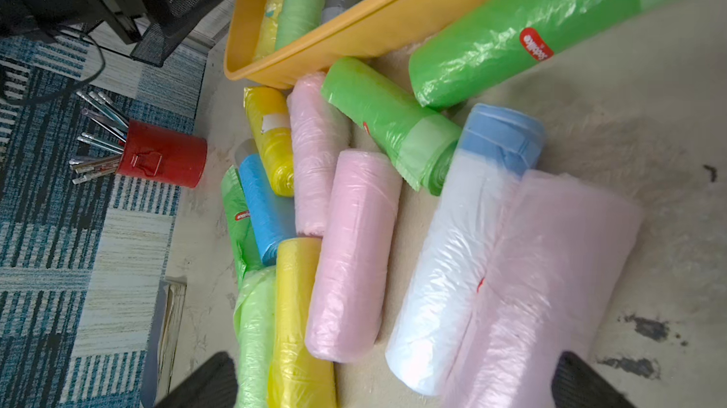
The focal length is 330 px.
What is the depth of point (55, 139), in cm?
59.1
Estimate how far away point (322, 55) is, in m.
0.294
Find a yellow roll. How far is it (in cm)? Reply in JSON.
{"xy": [300, 394], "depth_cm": 24.3}
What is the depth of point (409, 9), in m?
0.216
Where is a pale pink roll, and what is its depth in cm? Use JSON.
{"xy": [345, 311], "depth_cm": 22.1}
